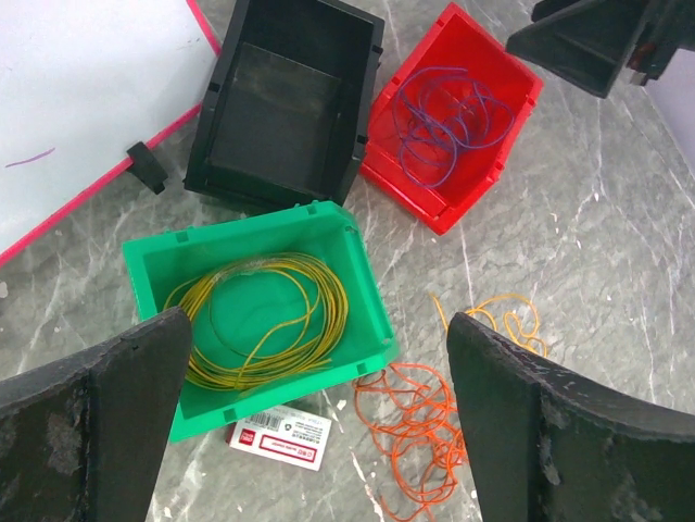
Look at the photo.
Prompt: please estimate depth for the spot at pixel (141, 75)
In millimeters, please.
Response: 321

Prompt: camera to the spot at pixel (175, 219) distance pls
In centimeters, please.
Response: 36.8

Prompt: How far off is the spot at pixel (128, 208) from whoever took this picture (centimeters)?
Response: 35.6

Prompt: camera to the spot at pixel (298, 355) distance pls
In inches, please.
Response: 14.4

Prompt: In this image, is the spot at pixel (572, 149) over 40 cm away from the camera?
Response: yep

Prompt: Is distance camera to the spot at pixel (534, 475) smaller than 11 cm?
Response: yep

